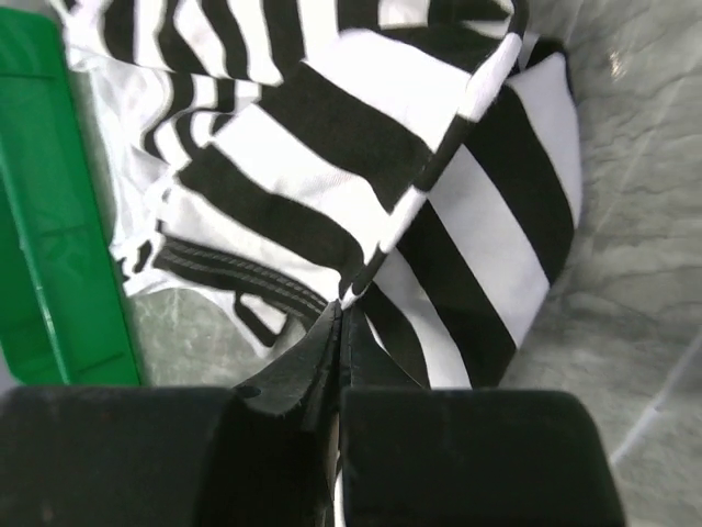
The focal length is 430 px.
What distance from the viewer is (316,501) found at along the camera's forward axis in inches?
2.81

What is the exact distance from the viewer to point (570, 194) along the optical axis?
134 mm

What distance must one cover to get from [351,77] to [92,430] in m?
0.147

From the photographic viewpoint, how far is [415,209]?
0.122m

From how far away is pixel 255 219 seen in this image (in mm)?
157

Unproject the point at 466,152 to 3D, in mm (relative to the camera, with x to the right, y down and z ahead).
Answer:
(33, -33, 132)

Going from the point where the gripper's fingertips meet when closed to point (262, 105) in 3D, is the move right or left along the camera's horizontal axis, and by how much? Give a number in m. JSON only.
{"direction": "left", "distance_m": 0.032}

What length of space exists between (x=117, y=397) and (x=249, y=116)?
0.148 metres

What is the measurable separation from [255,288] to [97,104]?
0.260m

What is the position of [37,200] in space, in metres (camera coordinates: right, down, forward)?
(-0.257, -0.049, 0.340)

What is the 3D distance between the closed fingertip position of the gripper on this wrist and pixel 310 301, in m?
0.022

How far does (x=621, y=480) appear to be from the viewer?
0.510ft

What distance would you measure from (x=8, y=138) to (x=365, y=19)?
313 mm

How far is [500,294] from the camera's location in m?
0.140

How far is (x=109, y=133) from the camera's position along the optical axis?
33.1cm

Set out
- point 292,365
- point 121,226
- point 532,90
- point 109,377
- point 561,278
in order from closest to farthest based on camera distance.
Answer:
1. point 292,365
2. point 532,90
3. point 561,278
4. point 121,226
5. point 109,377

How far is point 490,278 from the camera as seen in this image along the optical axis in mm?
139

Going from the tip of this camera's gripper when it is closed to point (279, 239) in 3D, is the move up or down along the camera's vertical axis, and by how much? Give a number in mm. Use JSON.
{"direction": "up", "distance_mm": 26}

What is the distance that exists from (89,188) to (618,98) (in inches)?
15.73

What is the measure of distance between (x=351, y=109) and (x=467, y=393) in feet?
0.441

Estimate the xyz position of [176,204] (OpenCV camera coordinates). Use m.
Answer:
(-0.067, -0.021, 0.157)

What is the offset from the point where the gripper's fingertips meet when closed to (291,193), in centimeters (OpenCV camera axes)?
(-1.9, -4.3, 0.7)

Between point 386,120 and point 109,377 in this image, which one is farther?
point 109,377

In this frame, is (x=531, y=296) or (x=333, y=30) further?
(x=333, y=30)

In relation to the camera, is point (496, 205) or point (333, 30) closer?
point (496, 205)

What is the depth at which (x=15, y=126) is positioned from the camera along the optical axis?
32.6cm

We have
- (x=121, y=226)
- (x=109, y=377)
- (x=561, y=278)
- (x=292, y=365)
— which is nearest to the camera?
(x=292, y=365)
